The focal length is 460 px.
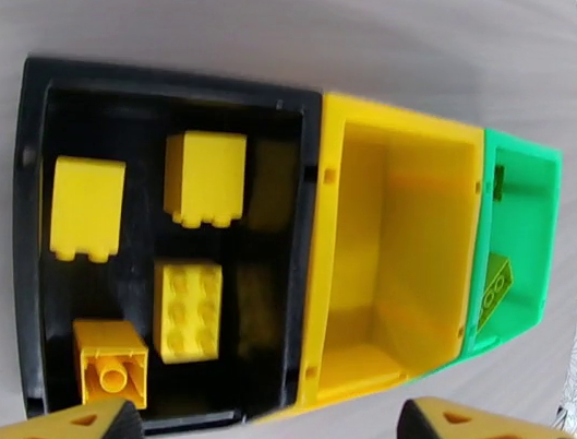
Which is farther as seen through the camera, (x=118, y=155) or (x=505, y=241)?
(x=505, y=241)

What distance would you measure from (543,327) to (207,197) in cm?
49.9

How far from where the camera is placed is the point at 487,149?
0.251 meters

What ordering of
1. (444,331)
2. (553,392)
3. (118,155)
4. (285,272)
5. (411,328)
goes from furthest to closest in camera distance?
1. (553,392)
2. (411,328)
3. (444,331)
4. (118,155)
5. (285,272)

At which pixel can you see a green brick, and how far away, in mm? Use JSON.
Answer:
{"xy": [493, 288], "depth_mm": 331}

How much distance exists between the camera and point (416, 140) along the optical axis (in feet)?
0.848

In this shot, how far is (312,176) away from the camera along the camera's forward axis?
0.189m

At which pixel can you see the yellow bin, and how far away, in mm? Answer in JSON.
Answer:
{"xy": [393, 214], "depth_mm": 307}

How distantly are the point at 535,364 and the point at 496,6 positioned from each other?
0.439 m

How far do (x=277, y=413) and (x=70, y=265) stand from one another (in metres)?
0.125

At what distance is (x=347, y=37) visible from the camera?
286mm

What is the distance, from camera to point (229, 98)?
0.536 feet

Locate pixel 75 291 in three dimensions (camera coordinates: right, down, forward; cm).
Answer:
(-10.7, 3.7, 21.3)

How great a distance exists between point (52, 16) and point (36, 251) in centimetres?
12.8

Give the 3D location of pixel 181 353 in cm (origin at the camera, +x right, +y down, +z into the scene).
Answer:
(-5.3, 6.8, 22.2)

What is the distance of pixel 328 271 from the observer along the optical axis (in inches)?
7.80

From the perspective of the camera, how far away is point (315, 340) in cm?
20.0

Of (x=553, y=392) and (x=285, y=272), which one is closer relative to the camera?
(x=285, y=272)

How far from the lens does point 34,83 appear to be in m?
0.129
